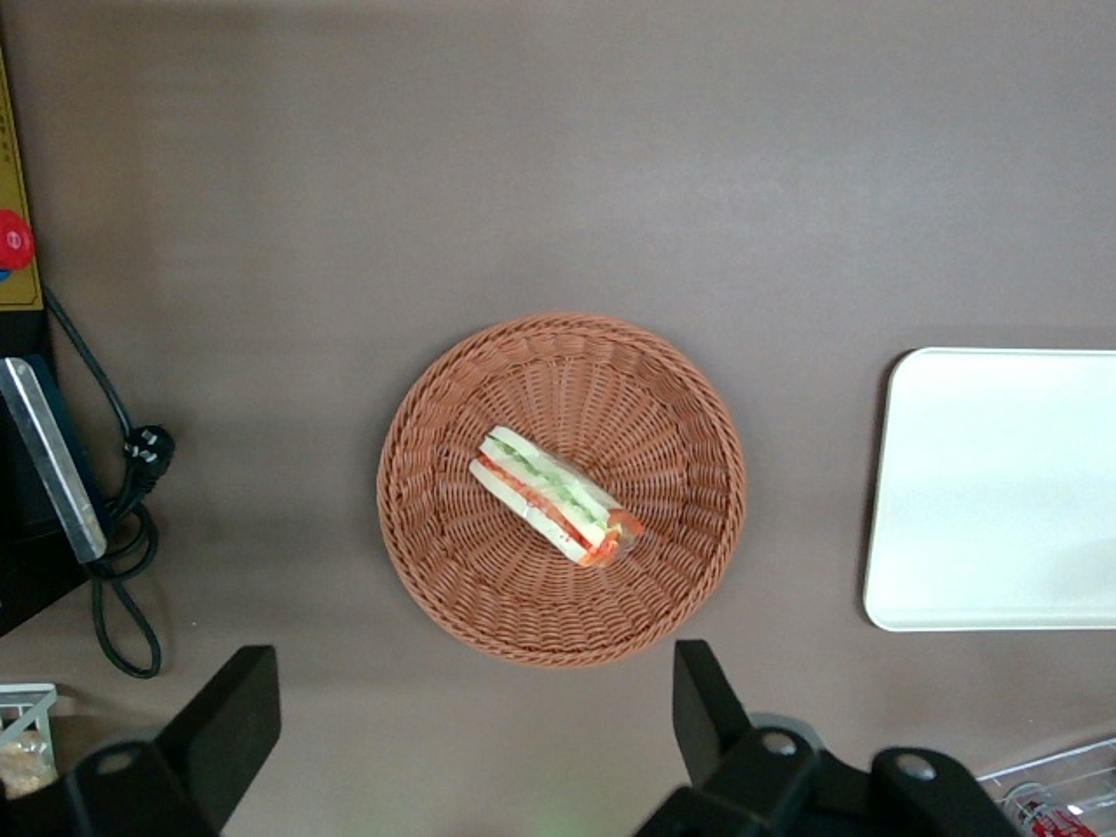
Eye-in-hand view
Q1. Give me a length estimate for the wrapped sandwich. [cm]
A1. It comes to about 15.7 centimetres.

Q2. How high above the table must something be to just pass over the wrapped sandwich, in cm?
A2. It reaches 13.2 centimetres.

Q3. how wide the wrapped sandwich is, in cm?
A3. I'd say 5.3 centimetres.

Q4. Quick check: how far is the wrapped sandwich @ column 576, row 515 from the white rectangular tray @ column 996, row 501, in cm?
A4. roughly 41.4 centimetres

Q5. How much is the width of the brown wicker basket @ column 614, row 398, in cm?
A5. Best guess: 29.1 centimetres.

